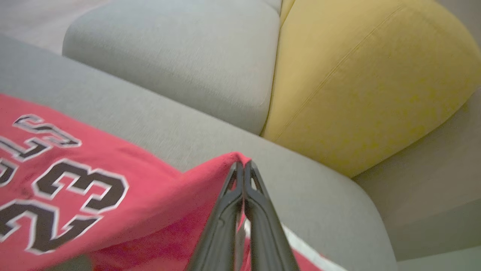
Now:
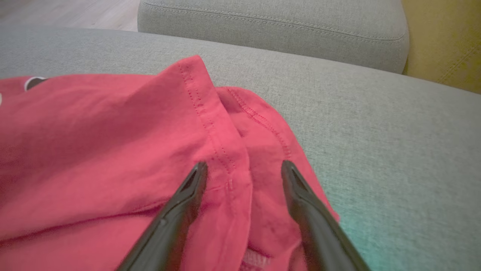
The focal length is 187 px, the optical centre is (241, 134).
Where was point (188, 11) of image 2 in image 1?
[113, 48]
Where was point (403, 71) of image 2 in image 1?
[259, 127]
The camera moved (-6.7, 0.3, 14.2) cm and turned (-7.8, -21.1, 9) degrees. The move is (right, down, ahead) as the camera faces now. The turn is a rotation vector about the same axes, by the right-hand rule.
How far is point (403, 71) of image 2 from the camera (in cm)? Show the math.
In image 1: (259, 127)
Lens distortion: too large to triangulate
Depth ~ 33.1 cm
